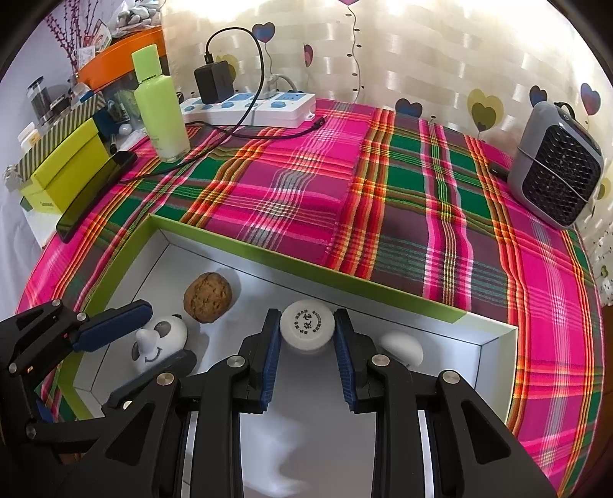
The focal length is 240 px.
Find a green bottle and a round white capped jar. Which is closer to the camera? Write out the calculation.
Green bottle: at (161, 107), depth ≈ 18.3 cm
Round white capped jar: at (306, 323), depth ≈ 10.8 cm
Comparison: 10.8 < 18.3
Closer: round white capped jar
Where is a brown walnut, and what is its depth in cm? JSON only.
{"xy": [208, 297], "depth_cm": 11.7}
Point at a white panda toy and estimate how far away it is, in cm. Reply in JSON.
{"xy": [161, 341], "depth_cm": 10.3}
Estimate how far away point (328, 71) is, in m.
0.296
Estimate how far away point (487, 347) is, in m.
0.100
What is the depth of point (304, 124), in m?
0.265
